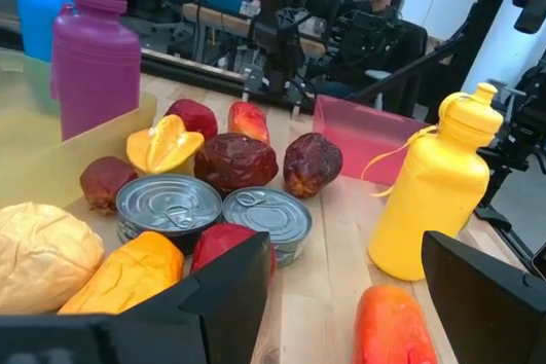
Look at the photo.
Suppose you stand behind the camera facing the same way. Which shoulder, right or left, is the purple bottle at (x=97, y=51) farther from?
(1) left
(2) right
2
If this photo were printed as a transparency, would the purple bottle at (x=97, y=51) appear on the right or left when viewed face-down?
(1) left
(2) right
2
